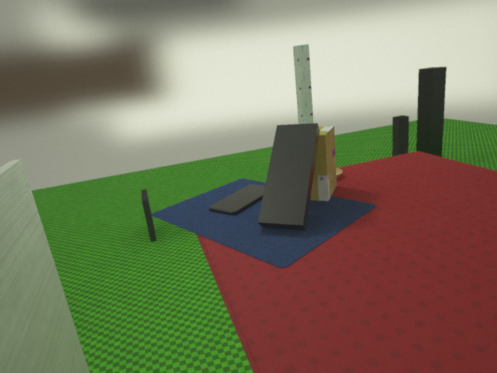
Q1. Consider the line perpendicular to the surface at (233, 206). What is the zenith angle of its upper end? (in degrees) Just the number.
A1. 0

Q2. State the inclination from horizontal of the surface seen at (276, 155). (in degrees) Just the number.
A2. 44

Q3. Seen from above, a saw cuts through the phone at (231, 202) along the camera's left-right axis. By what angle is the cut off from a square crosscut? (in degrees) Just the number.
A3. 38

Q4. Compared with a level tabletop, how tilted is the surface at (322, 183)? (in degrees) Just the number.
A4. 90

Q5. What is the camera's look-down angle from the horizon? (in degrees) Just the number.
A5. 18

